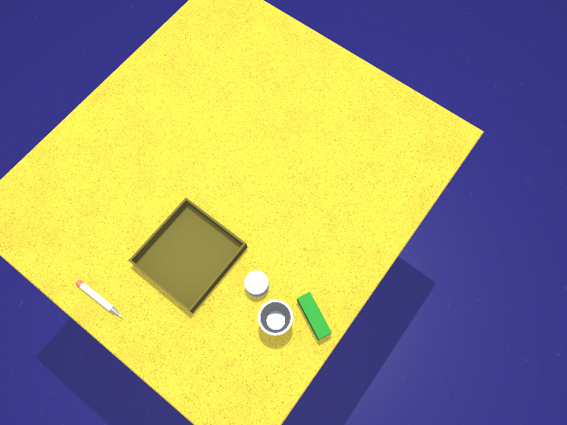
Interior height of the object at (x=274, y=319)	4.2 centimetres
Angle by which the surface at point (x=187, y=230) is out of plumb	90°
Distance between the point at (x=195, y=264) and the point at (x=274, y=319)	16.8 centimetres
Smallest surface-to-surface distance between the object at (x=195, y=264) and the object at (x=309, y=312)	12.7 centimetres
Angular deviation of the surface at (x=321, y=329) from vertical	90°
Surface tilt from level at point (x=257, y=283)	0°
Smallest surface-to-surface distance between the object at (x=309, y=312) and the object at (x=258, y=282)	5.3 centimetres
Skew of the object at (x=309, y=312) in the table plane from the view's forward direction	27°
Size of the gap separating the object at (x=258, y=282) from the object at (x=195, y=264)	3.6 centimetres
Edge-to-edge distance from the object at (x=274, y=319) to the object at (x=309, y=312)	2.3 centimetres
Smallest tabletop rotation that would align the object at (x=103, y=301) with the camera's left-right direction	36°
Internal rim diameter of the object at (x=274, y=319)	4.8 centimetres
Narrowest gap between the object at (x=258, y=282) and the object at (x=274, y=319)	2.4 centimetres
